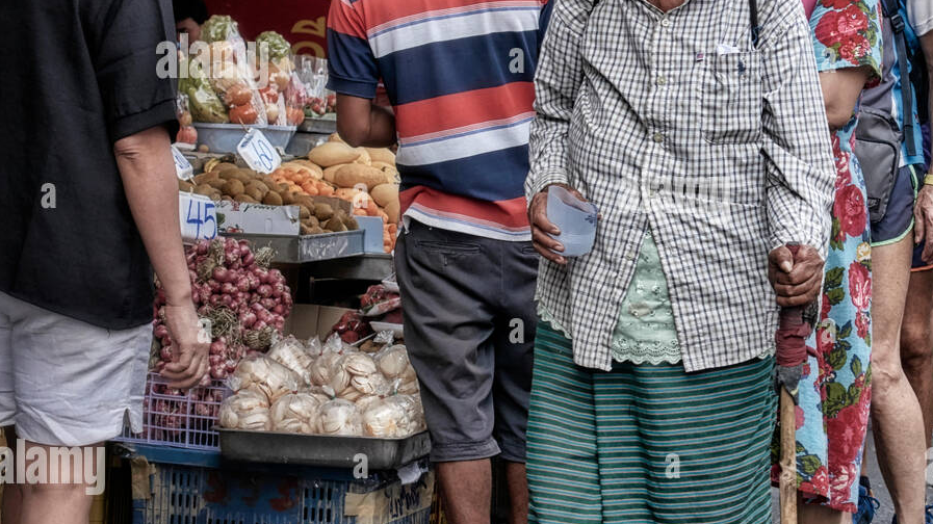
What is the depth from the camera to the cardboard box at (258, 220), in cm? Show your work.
Opposite edges: (217, 216), (299, 220)
Physical size across the line of sight ≈ 30.5 cm
Size in the image = √((299 − 217)² + (220 − 216)²) = 82 px
Focal length ≈ 1490 px
Distance = focal length × physical size ÷ size in the image = 1490 × 30.5 ÷ 82 = 554.2 cm
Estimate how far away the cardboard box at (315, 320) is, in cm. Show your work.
Opposite edges: (293, 305), (353, 309)
Physical size across the line of sight ≈ 23.5 cm
Size in the image = √((353 − 293)² + (309 − 305)²) = 60 px
Distance = focal length × physical size ÷ size in the image = 1490 × 23.5 ÷ 60 = 583.6 cm
